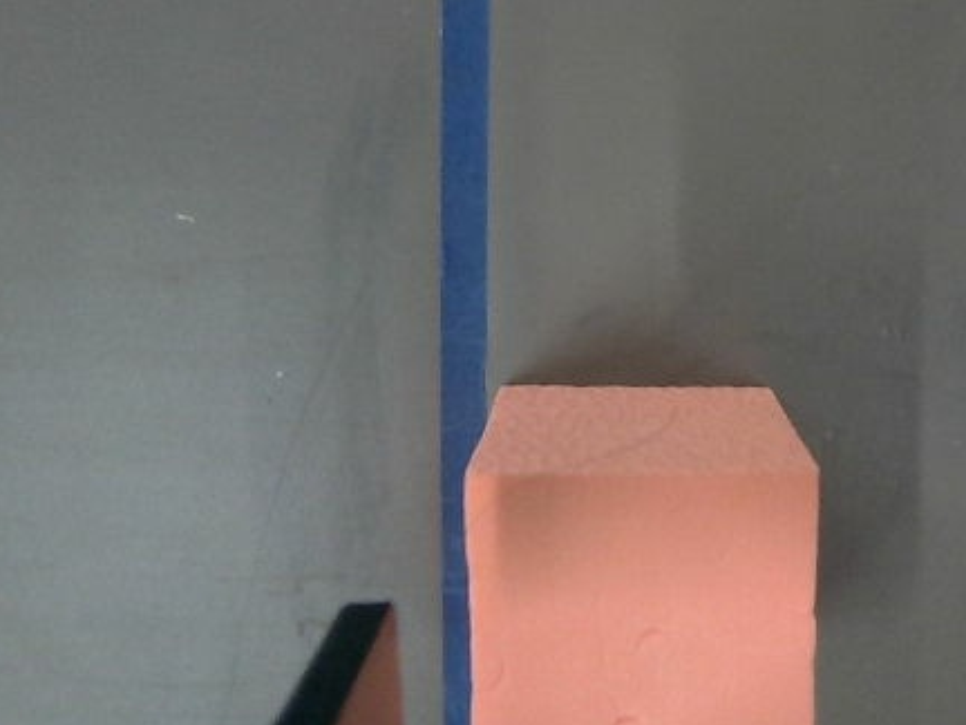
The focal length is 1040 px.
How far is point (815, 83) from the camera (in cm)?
21.7
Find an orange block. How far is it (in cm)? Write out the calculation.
Position in the image: (642, 522)
Edge pixels: (470, 584), (815, 584)
Size in pixels = 815 - 470 = 345 px
Real size ~ 5.6 cm
Distance from the camera = focal length * real size / size in pixels = 1040 * 5.6 / 345 = 16.9 cm
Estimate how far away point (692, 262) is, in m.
0.22
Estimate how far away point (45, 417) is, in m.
0.22
